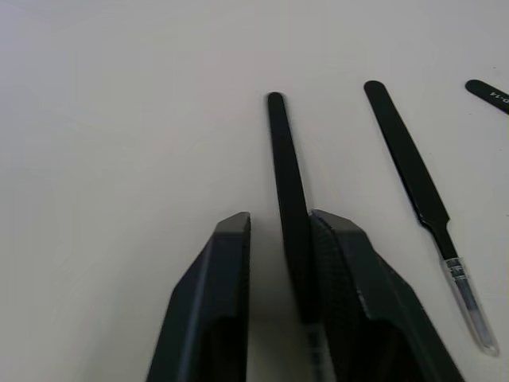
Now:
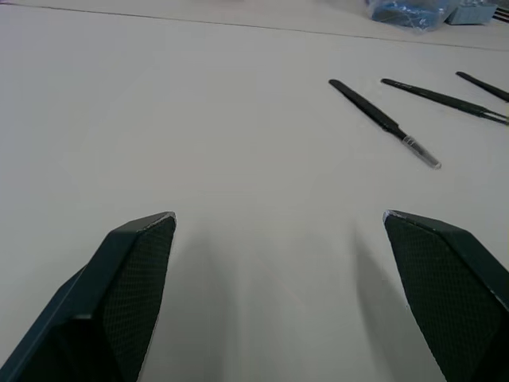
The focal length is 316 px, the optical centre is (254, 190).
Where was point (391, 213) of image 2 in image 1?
on the gripper
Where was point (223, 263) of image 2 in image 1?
out of view
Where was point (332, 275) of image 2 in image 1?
out of view
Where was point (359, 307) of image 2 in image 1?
out of view
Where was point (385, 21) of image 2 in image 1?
out of view
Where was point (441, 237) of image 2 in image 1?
on the gripper
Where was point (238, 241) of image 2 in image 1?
out of view
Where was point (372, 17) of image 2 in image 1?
out of view
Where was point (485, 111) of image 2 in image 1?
out of view
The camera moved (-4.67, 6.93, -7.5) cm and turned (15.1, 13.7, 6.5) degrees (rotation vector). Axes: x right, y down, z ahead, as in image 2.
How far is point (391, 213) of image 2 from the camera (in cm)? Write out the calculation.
In image 1: it moves with the camera, so can't triangulate
Estimated depth ≈ 9.8 cm
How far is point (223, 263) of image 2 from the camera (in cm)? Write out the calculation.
In image 1: out of view, so can't triangulate
Estimated depth ≈ 11.5 cm
